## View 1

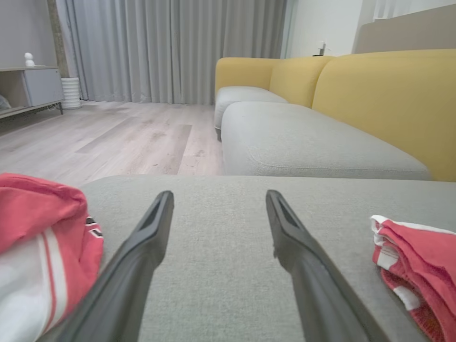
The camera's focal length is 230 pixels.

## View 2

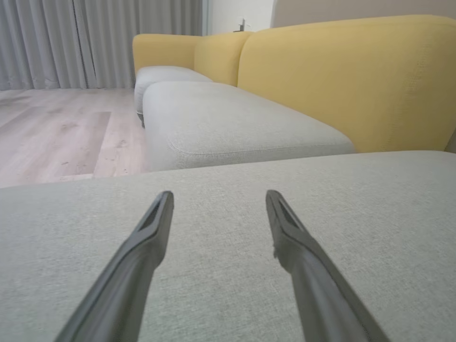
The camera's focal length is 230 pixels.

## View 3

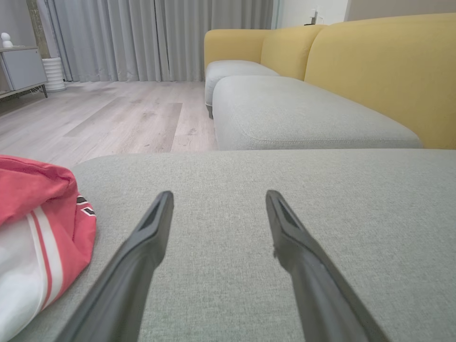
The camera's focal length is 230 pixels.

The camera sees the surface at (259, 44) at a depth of 263.0 cm.
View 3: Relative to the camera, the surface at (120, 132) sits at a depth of 157.0 cm.
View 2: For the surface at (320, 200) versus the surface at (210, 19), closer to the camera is the surface at (320, 200).
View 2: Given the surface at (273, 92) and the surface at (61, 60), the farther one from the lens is the surface at (61, 60).
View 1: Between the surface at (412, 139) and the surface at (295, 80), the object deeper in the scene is the surface at (295, 80).
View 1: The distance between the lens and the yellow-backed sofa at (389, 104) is 92.0 cm.
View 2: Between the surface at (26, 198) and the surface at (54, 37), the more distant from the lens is the surface at (54, 37).
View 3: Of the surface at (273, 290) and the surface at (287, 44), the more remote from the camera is the surface at (287, 44).
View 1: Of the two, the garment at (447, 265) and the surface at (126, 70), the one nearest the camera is the garment at (447, 265).
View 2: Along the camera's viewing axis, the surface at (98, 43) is 293.9 cm out.
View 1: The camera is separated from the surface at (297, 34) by 282.6 cm.
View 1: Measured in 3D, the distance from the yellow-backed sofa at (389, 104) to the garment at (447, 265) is 94.1 cm.
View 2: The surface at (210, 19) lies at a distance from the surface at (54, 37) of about 193.3 cm.
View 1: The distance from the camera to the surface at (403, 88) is 86.3 cm.
